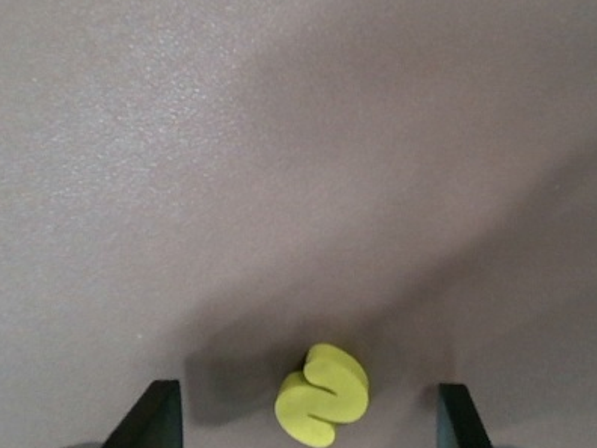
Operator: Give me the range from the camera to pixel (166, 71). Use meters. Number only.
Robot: 0.143
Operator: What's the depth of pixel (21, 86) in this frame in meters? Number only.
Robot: 0.149
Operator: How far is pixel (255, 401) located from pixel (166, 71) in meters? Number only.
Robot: 0.090
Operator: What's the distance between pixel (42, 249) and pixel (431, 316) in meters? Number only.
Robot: 0.103
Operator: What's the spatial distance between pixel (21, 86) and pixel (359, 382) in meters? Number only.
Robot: 0.112
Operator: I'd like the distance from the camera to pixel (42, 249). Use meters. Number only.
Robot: 0.160
